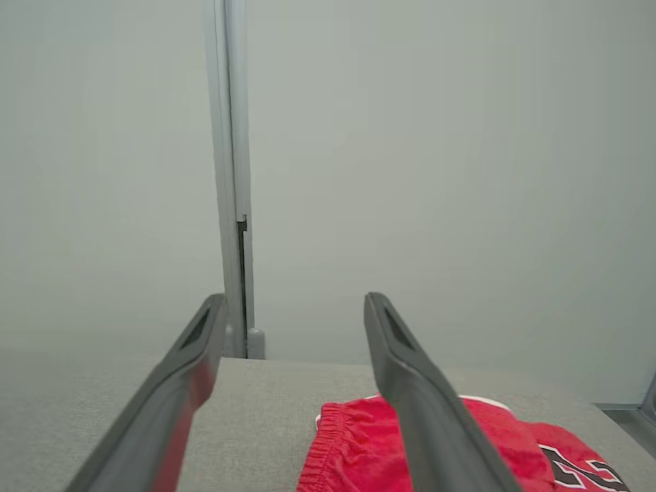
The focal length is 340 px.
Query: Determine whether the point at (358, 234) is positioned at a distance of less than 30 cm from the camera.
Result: No.
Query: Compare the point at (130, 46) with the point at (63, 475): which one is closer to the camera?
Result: The point at (63, 475).
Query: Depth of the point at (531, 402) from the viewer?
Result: ~40.8 cm.
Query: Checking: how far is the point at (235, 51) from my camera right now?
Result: ~62.3 cm.
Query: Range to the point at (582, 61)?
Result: ~64.9 cm.
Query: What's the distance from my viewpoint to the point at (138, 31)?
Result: ~60.5 cm.
